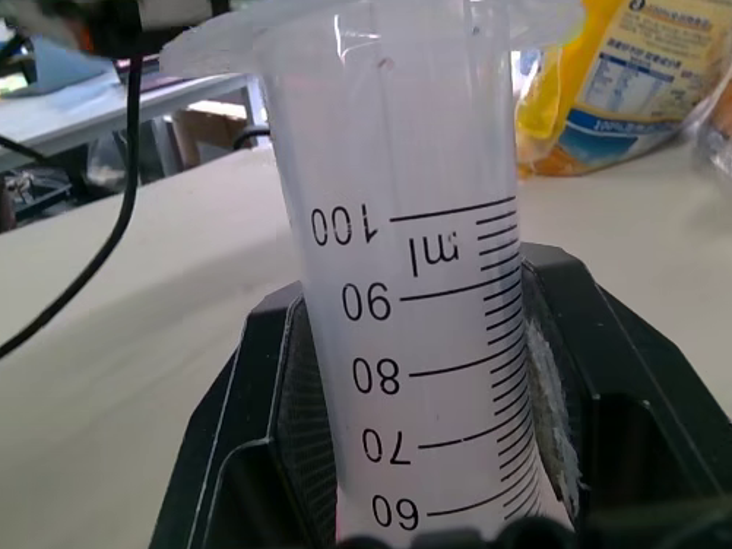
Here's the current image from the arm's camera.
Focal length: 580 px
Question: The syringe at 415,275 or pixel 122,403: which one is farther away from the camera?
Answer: pixel 122,403

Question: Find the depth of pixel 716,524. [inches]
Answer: 2 in

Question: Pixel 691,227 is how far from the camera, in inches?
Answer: 14 in

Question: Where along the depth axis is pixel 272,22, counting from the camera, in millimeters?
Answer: 70 mm

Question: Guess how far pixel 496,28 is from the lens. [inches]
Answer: 3 in

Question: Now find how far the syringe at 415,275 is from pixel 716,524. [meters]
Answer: 0.04 m

